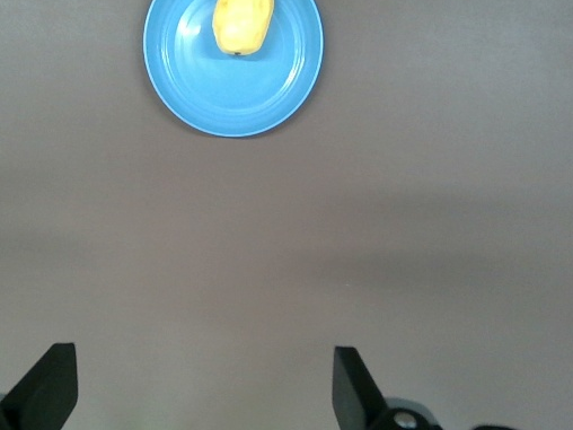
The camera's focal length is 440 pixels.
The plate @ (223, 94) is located 0.391 m from the end effector's fingertips.
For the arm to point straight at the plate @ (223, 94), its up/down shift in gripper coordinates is 0.139 m up.
